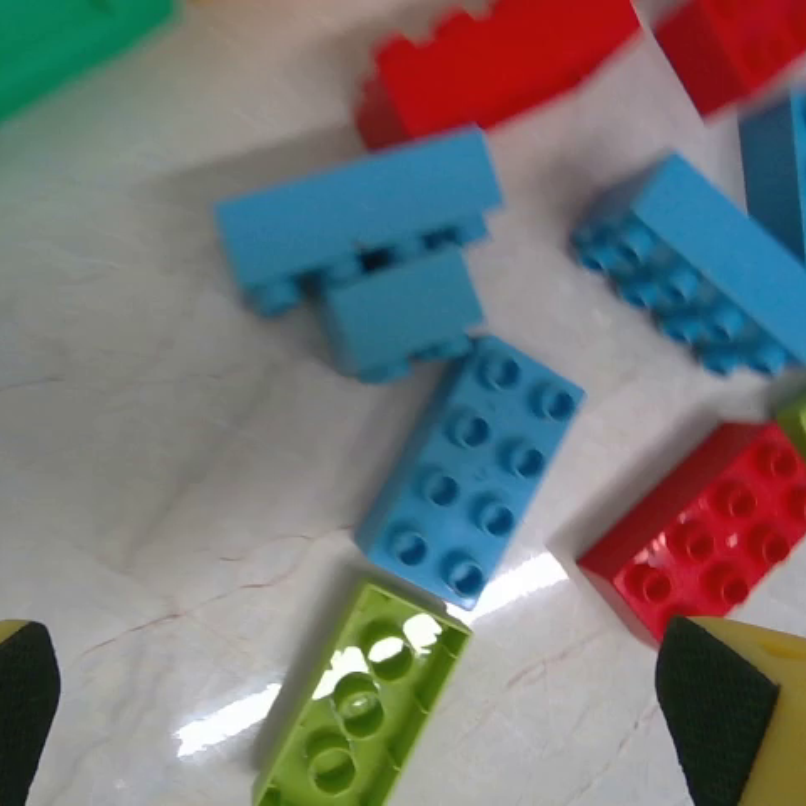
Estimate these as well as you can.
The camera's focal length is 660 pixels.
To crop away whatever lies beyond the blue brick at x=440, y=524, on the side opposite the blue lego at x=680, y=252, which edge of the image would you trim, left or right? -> left
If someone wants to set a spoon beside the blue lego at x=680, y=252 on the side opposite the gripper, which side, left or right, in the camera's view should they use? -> right
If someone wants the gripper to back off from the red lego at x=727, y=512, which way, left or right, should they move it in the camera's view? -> left
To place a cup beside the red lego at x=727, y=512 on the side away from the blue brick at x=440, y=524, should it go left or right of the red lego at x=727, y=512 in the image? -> right
